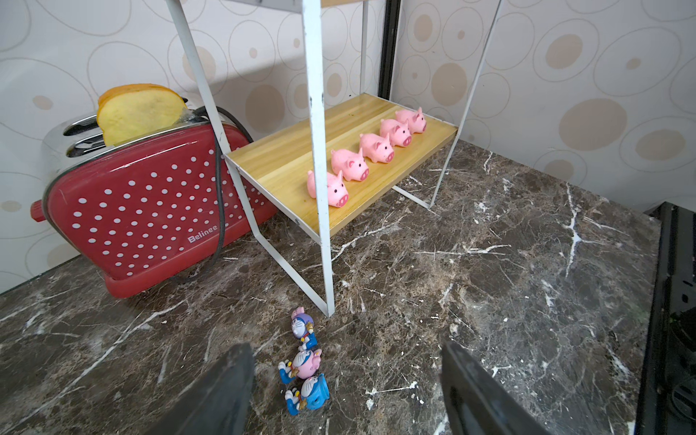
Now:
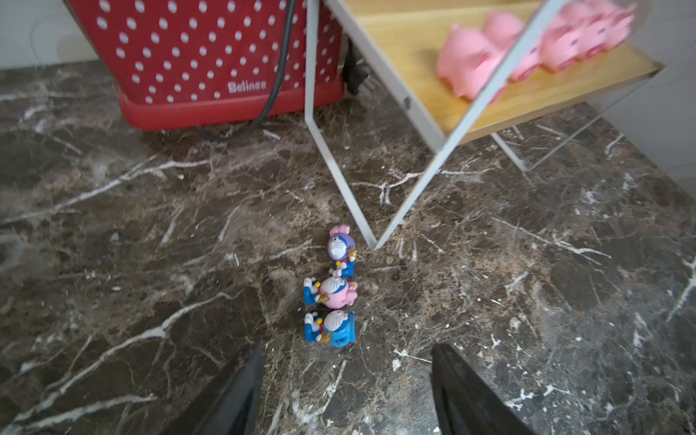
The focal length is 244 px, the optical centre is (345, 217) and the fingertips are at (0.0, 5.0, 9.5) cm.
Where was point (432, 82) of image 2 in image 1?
[310, 202]
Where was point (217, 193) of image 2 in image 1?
[196, 323]
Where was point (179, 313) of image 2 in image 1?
out of view
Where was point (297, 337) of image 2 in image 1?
[284, 416]
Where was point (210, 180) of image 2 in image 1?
[188, 315]
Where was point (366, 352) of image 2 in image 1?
[343, 403]
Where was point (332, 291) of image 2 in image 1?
[300, 364]
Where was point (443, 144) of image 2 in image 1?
[320, 240]
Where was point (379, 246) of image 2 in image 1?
[333, 311]
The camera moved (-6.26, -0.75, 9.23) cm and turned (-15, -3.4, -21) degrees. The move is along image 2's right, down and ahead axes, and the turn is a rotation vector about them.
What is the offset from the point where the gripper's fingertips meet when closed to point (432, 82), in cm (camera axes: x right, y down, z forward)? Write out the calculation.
Match in image 1: (310, 202)
Lens distortion: small
Without the rotation = (310, 202) rotated by (15, 3.4, 21) degrees = (343, 127)
Disparity in x = 343 - 432 = -89 px
Pixels from centre = 343 - 345 = -2 px
Depth = (focal length · move right - pixels from centre · move ahead) / disparity = (244 · (-6.26) - (-2) · 9.23) / (-89) = (-1527.44 - (-18.46)) / (-89) = -1508.98 / (-89) = 17.0 cm
Right of the camera ≈ 6.1 cm
Down from the camera ≈ -8.8 cm
Offset = (right, down, depth) - fingertips = (6.1, -8.8, 17.0) - (0.0, 5.0, 9.5) = (6.1, -13.8, 7.5) cm
Is that point where the fingertips would close? no
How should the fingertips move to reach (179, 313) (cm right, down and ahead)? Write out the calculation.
Match in image 1: out of view, so can't triangulate
Depth by eye ≈ 22.2 cm
Right of the camera ≈ -15.1 cm
Down from the camera ≈ 8.2 cm
Offset = (right, down, depth) - fingertips = (-15.1, 8.2, 22.2) - (0.0, 5.0, 9.5) = (-15.1, 3.2, 12.7) cm
Is that point where the fingertips would close? no
